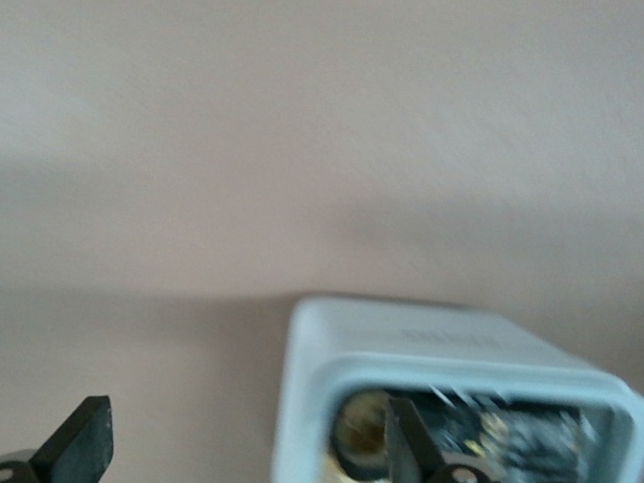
the depth at the bin @ (x=418, y=341), in inches?
8.6
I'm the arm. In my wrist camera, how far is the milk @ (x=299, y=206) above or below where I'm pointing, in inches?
not in the image
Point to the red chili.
not in frame
